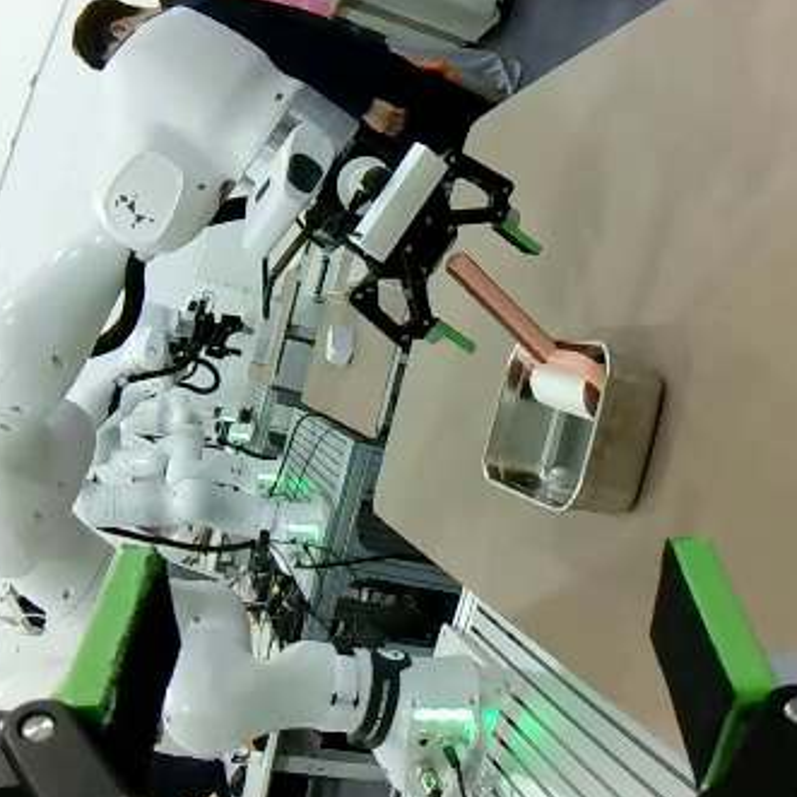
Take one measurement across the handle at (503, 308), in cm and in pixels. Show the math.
Actual size ≈ 10.5 cm
Edges: (452, 257), (549, 354)
Apparent size = √((549 - 452)² + (354 - 257)²) = 137 px
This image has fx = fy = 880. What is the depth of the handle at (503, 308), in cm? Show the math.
Distance from the camera = focal length · actual size / apparent size = 880 · 10.5 / 137 = 67.4 cm
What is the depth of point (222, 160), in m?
0.586
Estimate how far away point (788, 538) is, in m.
0.457
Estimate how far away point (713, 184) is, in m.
0.625
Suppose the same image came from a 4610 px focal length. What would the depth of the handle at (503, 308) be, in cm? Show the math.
Distance from the camera = focal length · actual size / apparent size = 4610 · 10.5 / 137 = 353.3 cm
